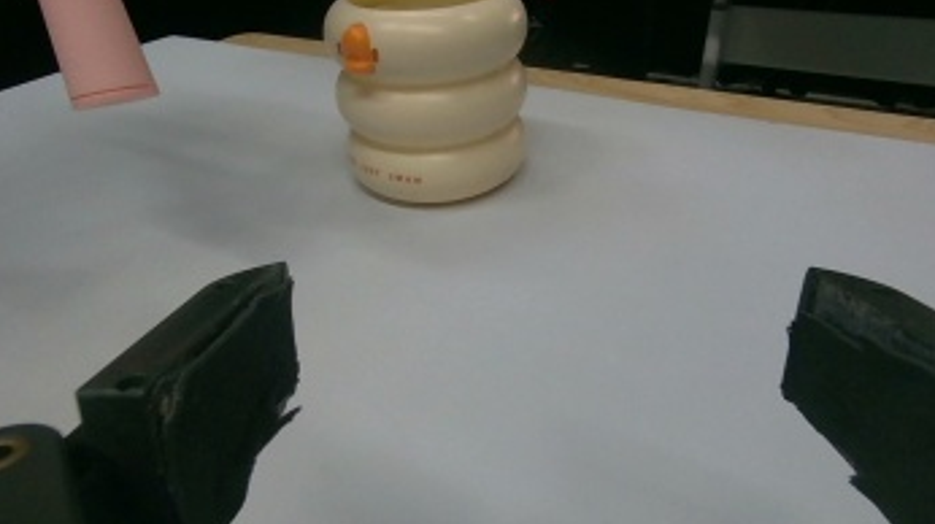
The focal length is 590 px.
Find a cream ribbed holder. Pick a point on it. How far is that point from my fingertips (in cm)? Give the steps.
Where the fingertips would meet: at (526, 298), depth ~ 11.2 cm
Cream ribbed holder: at (422, 33), depth ~ 26.0 cm
Ahead = object depth - fingertip depth = 26.0 - 11.2 = 14.8 cm
Right of the fingertips ~ -3.4 cm
Down from the fingertips ~ -10.9 cm
Straight-line distance = sqrt(ahead**2 + right**2 + down**2) = sqrt(14.8**2 + (-3.4)**2 + (-10.9)**2) = 18.7 cm
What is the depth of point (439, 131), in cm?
28.6
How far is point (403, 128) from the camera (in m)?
0.284
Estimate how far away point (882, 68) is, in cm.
144.3
